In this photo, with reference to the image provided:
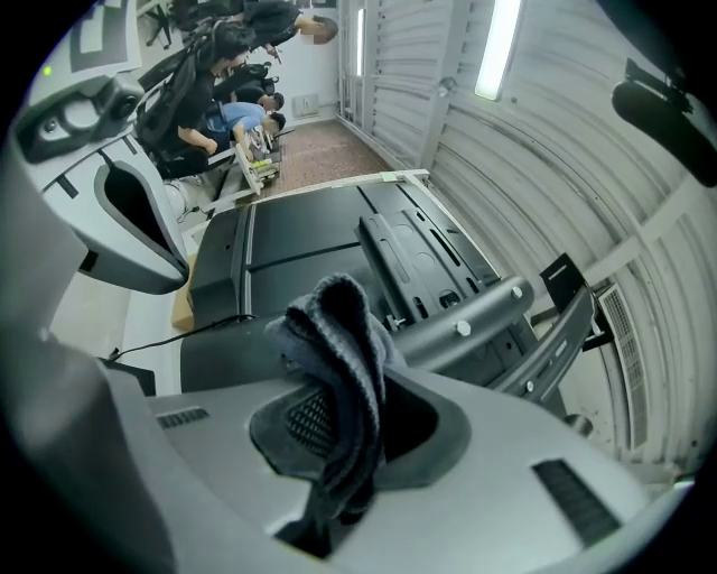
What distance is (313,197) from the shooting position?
17.78 inches

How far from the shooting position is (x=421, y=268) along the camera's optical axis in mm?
227

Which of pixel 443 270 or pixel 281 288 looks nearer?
pixel 443 270

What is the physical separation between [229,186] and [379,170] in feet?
7.520

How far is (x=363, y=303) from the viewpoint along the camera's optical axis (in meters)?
0.080

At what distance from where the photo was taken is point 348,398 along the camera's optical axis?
74mm

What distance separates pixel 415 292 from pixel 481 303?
0.259ft

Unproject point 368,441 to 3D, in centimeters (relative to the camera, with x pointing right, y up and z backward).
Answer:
(0.3, -9.0, -7.6)

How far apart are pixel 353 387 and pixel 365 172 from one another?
8.562 feet

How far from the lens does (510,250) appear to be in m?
1.302

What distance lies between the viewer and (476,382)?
0.151m

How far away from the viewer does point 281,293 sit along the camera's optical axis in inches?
11.17

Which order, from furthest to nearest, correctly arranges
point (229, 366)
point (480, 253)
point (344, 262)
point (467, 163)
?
point (467, 163)
point (480, 253)
point (344, 262)
point (229, 366)

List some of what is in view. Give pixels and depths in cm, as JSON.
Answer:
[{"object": "bunched blue cloth", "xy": [335, 335], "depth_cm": 7.3}, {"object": "TV stand", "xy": [472, 318], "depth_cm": 13.8}]

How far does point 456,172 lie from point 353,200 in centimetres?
192.1

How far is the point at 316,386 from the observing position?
7.2 cm

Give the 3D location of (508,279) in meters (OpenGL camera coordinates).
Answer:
(0.180, 0.005, -0.171)

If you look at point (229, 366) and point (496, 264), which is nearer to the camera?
point (229, 366)
